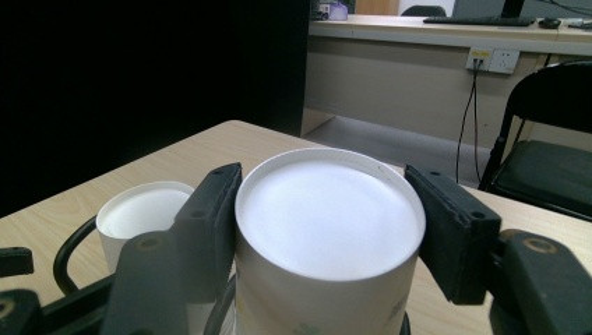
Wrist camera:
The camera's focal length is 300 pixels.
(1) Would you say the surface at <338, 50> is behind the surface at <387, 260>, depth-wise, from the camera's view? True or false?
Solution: true
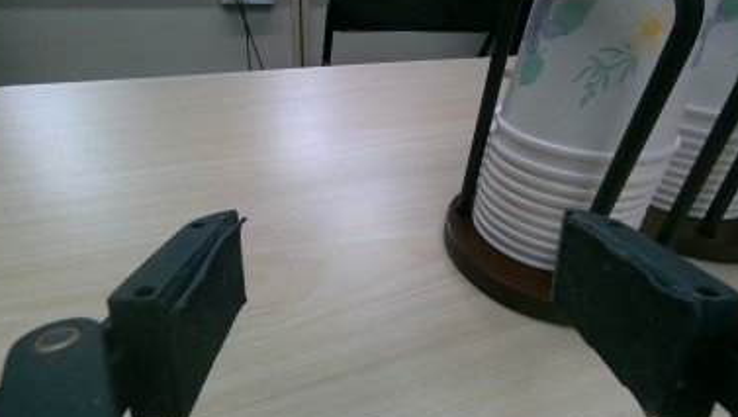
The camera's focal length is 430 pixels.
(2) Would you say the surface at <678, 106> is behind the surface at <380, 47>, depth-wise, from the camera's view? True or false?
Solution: false
